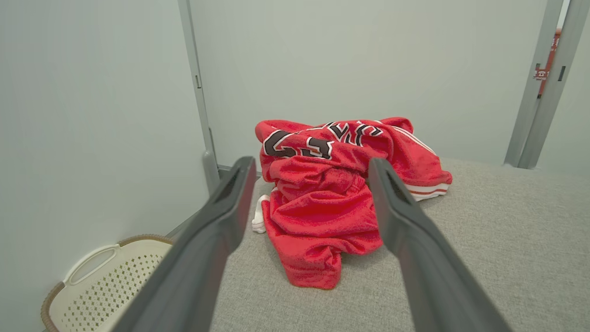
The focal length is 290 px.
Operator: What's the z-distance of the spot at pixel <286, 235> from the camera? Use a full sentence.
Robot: From the viewpoint of this photo, the spot at pixel <286, 235> is 29.8 centimeters away.
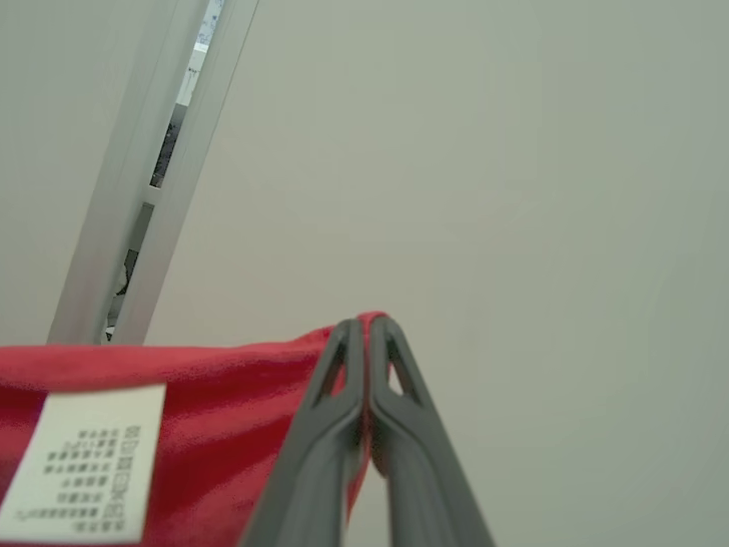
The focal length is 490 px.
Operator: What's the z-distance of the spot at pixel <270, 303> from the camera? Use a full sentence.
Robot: From the viewpoint of this photo, the spot at pixel <270, 303> is 42.7 centimeters away.
